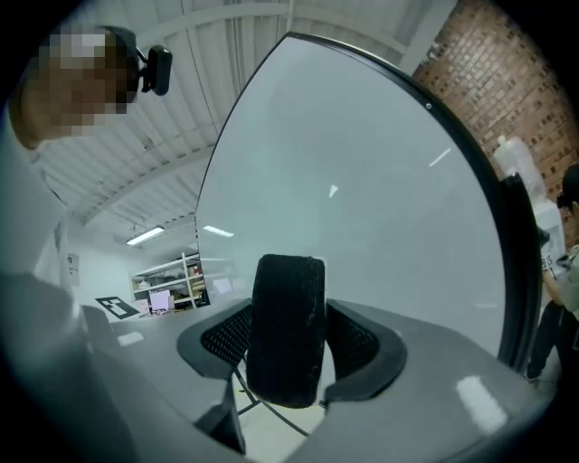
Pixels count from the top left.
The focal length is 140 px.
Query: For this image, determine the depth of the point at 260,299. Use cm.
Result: 9.5 centimetres
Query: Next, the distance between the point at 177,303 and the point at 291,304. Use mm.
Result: 3715 millimetres
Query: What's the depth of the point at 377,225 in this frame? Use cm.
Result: 12.3 centimetres
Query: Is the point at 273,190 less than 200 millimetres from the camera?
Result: no
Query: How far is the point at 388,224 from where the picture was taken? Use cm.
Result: 11.5 centimetres
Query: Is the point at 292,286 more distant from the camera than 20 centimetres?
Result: no
